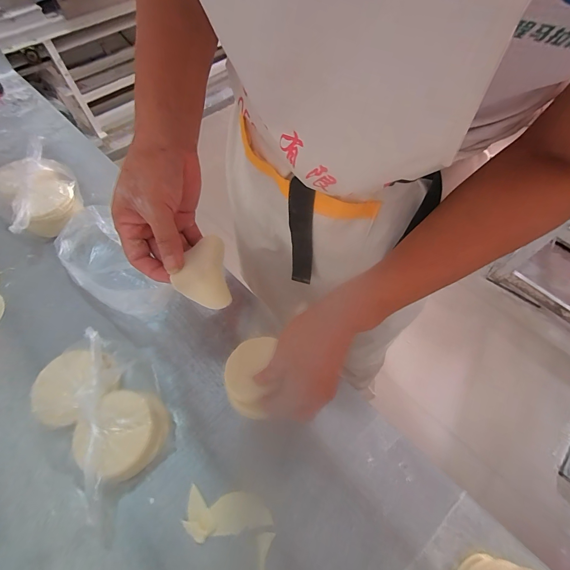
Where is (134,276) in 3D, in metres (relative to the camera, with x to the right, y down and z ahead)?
(-0.248, -0.014, 0.496)

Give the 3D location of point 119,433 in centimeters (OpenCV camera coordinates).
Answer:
(-18.5, 16.7, 33.7)

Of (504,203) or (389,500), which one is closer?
(504,203)

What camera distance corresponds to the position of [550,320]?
4.647ft

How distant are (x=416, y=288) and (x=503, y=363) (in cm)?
139.9

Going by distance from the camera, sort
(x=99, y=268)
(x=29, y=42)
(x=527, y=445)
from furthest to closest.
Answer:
(x=29, y=42)
(x=527, y=445)
(x=99, y=268)

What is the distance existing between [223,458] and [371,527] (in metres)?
0.18

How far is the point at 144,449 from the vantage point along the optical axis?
13.37 inches

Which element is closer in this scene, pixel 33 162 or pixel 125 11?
pixel 33 162

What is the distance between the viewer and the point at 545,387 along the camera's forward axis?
4.184 feet

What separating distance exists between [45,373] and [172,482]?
0.20 m

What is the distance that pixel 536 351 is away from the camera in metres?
1.37

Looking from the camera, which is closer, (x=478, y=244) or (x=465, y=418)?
(x=478, y=244)

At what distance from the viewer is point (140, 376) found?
381mm

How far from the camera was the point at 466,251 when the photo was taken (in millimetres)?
289

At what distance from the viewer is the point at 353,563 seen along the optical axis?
12.68 inches

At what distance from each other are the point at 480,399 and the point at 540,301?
1.725 ft

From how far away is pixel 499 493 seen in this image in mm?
1045

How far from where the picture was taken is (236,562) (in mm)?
316

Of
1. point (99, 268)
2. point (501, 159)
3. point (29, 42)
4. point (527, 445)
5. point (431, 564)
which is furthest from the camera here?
point (29, 42)

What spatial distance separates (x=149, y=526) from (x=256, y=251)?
0.45 meters

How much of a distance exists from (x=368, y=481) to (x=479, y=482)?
1.02m

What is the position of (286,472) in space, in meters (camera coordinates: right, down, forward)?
(0.001, 0.227, 0.363)
